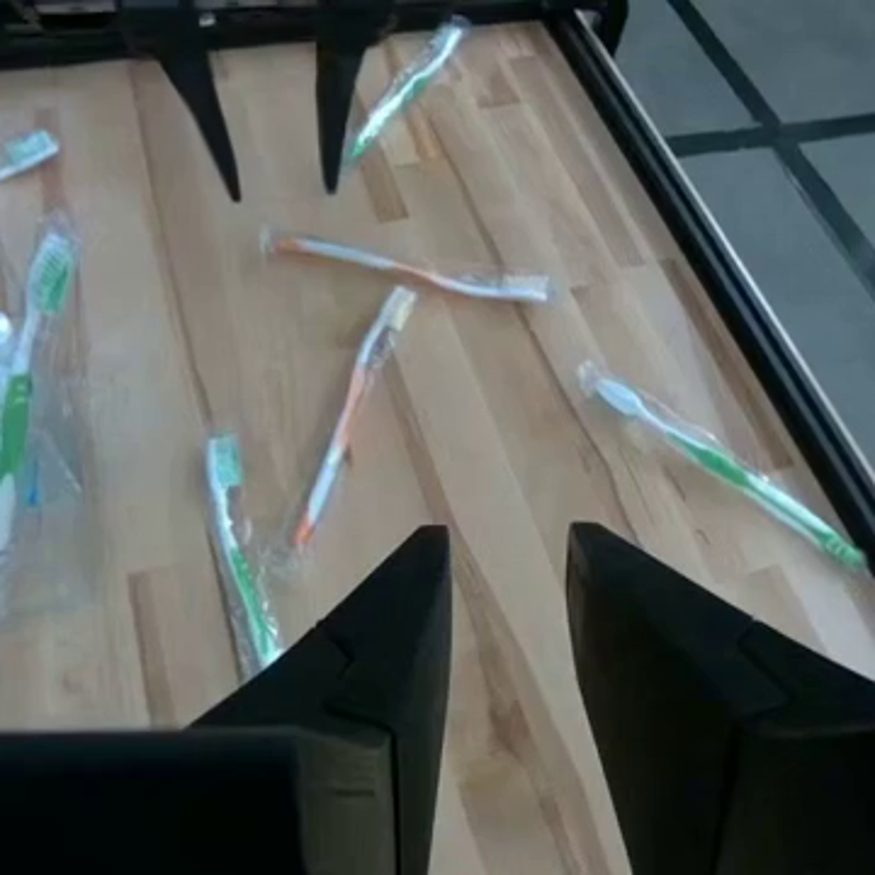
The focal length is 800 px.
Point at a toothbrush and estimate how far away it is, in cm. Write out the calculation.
Pixel: (633, 404)
Edge pixels: (580, 367), (864, 559)
Apparent size = √((864 - 580)² + (559 - 367)²) = 343 px
Physical size ≈ 20.1 cm
Depth = focal length × physical size / apparent size = 800 × 20.1 / 343 = 46.9 cm
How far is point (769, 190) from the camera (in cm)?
186.9
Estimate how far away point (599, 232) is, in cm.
57.1
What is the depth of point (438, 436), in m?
0.472
